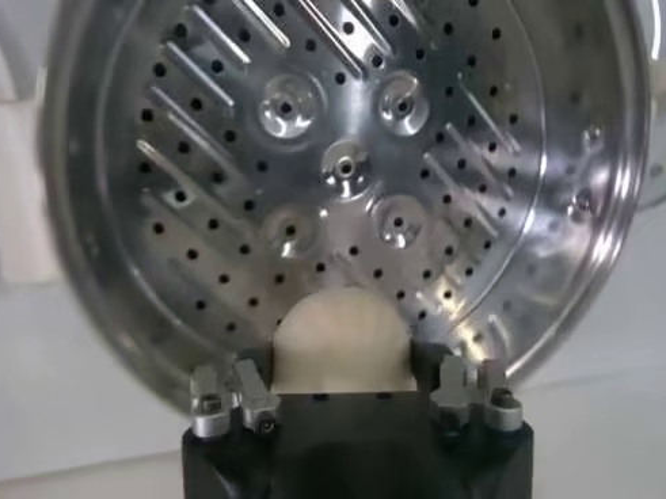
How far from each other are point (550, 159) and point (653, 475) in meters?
0.391

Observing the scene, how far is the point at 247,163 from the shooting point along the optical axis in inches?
10.27

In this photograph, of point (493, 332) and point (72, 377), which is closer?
point (493, 332)

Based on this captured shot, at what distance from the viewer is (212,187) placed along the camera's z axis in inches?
10.20

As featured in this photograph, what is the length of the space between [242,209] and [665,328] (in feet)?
2.053

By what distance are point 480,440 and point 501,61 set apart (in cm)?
23.9

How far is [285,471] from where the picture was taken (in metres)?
0.129

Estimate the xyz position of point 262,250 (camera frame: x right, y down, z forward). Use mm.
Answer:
(-44, 0, 276)

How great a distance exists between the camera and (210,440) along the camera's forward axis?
0.468ft

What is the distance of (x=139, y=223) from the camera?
0.827ft

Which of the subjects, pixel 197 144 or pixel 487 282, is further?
pixel 487 282

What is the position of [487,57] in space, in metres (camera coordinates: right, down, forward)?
(0.097, -0.121, 0.283)

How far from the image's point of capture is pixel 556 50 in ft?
0.885

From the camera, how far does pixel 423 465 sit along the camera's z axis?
12.9 centimetres

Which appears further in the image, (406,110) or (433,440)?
(406,110)

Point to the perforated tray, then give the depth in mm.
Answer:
[343,176], 278 mm

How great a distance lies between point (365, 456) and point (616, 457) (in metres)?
0.507

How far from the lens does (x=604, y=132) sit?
26.6 cm
